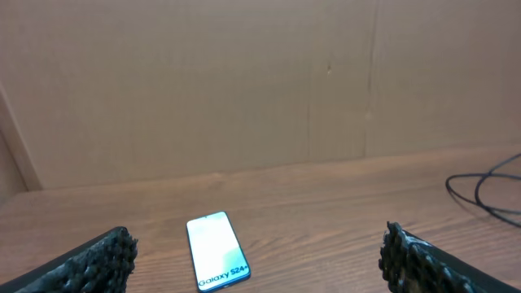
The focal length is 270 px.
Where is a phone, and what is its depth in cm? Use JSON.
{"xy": [221, 268], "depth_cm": 38.1}
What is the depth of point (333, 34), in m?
0.57
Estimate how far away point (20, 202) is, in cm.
60.4
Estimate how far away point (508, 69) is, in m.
0.64
